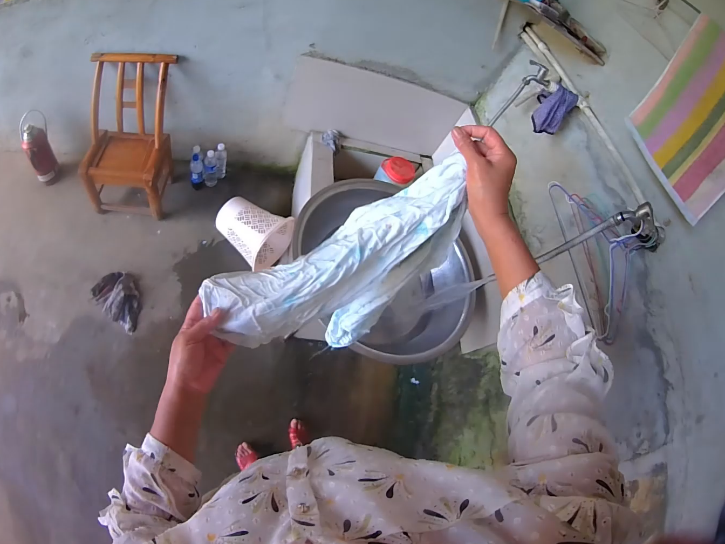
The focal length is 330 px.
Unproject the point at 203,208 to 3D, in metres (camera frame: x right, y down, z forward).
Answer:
(-0.784, -0.301, 1.488)

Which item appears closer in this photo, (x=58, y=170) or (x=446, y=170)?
(x=446, y=170)

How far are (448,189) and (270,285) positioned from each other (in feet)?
0.853

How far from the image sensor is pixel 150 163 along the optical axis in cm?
110.1

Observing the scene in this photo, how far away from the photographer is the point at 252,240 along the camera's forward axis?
1.291 metres

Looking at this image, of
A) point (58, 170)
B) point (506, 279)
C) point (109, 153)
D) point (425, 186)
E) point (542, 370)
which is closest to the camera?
point (542, 370)

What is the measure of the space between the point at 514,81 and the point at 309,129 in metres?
0.971

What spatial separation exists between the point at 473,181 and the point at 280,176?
1.517 metres

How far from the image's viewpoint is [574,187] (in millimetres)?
878

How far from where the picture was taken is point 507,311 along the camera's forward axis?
39.1 cm

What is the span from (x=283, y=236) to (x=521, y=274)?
4.173 ft

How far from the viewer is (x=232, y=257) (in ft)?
4.738

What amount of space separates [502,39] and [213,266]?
1.627 m

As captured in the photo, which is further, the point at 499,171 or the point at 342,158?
the point at 342,158

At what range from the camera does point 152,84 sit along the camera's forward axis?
1030 millimetres

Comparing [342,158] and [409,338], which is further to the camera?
[342,158]

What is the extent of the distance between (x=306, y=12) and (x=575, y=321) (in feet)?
4.232

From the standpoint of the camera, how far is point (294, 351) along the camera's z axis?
1.411 m

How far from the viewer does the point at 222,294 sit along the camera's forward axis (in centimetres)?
41.8

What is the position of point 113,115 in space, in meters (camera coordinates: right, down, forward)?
(-1.099, -0.666, 1.040)

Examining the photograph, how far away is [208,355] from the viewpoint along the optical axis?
399mm

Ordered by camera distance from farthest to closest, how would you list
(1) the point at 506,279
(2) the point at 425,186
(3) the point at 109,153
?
(3) the point at 109,153 > (2) the point at 425,186 > (1) the point at 506,279

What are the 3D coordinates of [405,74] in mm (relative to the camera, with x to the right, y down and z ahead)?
(207, -843, 1245)
